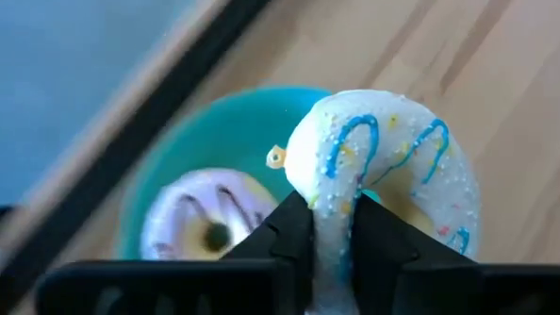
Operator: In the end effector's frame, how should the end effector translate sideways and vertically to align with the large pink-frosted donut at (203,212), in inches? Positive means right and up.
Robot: [-2.6, -1.4]
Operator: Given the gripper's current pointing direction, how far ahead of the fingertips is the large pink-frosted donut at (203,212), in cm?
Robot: 4.8
